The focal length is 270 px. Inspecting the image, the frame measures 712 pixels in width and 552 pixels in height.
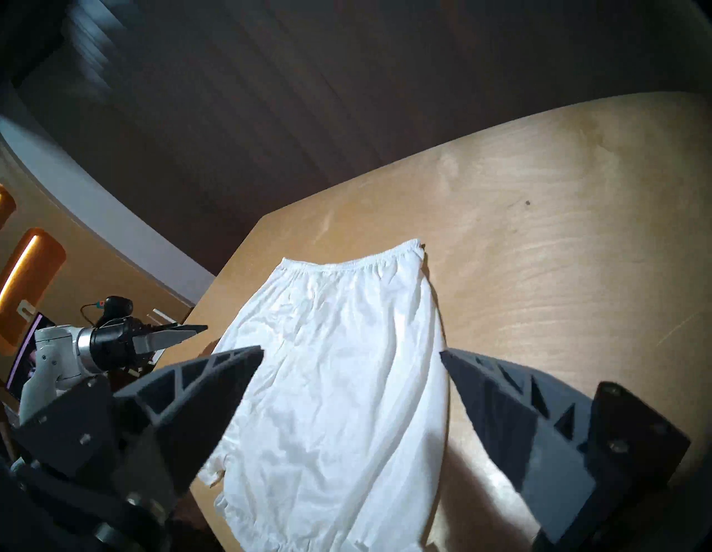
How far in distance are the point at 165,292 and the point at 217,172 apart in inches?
34.41

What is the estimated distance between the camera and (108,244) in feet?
4.064

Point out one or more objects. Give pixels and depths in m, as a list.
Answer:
- pants (338, 385): 0.252 m

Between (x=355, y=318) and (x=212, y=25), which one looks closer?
(x=355, y=318)

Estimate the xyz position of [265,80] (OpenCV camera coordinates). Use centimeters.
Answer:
(-38.3, -83.2, 104.2)

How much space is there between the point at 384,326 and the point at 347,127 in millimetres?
1083

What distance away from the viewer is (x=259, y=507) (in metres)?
0.208

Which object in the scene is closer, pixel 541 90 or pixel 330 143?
pixel 541 90

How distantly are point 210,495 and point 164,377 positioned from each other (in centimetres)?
31.2

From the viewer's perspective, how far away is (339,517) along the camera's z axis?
6.59 inches

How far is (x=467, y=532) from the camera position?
0.422 feet

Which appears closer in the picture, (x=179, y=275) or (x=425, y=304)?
(x=425, y=304)

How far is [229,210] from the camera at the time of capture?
2.140 metres

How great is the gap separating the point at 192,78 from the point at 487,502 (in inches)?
69.58

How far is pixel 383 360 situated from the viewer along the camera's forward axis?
0.234 meters

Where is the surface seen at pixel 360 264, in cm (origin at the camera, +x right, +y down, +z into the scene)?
(0.6, -1.4, 34.3)

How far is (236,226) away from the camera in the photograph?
7.634 ft

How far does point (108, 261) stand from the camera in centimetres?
142.6
